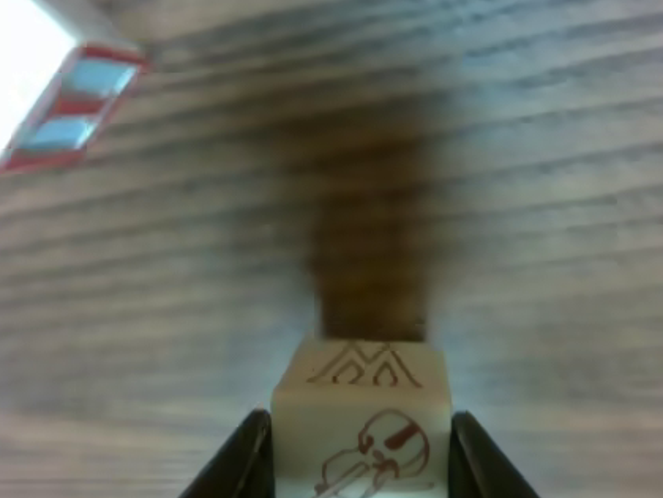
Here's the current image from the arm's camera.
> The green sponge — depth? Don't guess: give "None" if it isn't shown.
None
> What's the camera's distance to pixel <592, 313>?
117 mm
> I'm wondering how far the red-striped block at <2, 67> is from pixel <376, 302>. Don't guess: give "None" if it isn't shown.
85 mm
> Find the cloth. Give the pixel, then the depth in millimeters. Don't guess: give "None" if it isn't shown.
None
